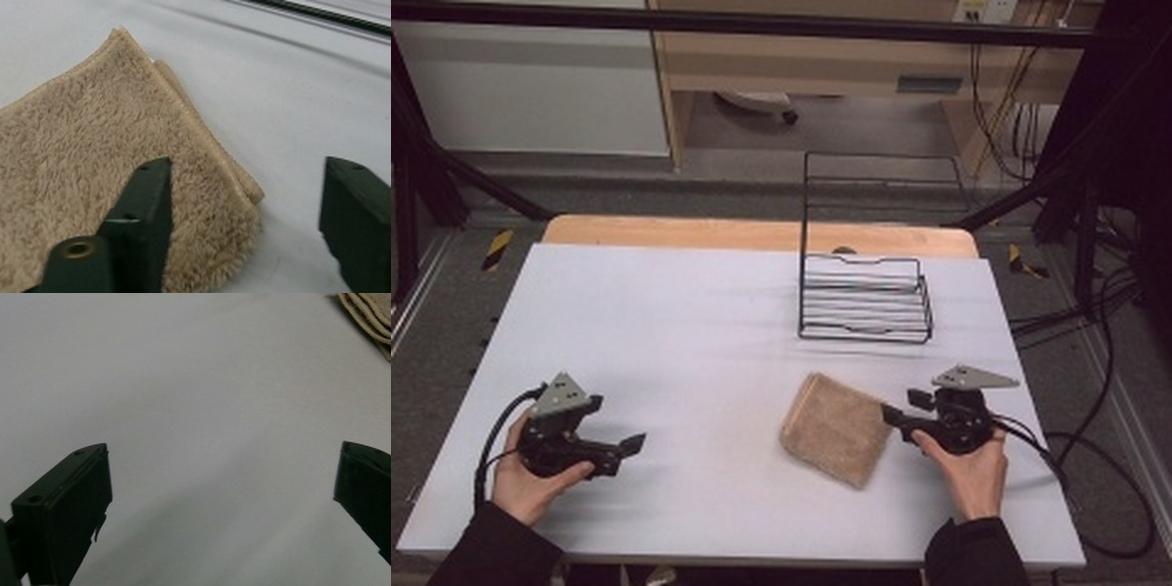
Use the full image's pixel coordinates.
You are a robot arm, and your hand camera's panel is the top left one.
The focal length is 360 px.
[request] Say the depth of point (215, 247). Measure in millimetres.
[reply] 122 millimetres.
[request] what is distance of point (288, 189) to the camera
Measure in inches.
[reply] 5.6 inches.
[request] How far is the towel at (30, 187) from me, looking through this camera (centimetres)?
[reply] 15.0 centimetres.
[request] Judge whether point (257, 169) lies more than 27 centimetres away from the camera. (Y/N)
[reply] N.
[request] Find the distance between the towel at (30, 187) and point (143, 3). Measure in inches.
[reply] 5.8 inches.
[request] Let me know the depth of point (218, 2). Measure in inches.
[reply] 8.9 inches.
